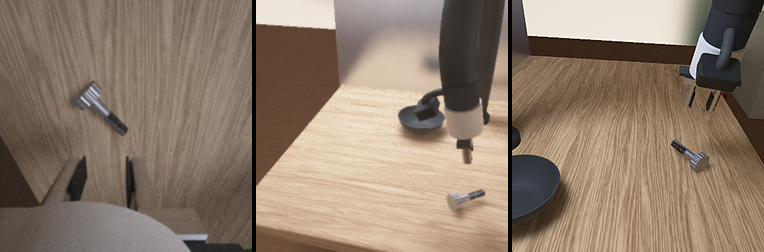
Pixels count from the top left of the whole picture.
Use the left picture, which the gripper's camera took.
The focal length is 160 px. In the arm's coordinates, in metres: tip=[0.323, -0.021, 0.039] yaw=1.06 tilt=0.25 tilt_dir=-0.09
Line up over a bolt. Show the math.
Bolt: at (98, 106)
Going straight down, the gripper lands at: (103, 98)
Gap right in the picture ≈ -0.007 m
Gap up in the picture ≈ 0.000 m
Picture right, in the arm's axes = (cos(yaw), sin(yaw)) = (cos(1.06), sin(1.06)) = (0.489, 0.872)
Picture up, in the arm's axes = (-sin(yaw), cos(yaw)) = (-0.872, 0.489)
Move = gap right × picture right + gap up × picture up = -0.007 × (0.489, 0.872) + 0.000 × (-0.872, 0.489) = (-0.003, -0.006) m
Target = tip + move = (0.323, -0.021) + (-0.003, -0.006) = (0.320, -0.027) m
Length of the move = √((-0.003)² + (-0.006)²) = 0.007 m
Already lined up (within 0.02 m)? 0.007 < 0.02, so yes
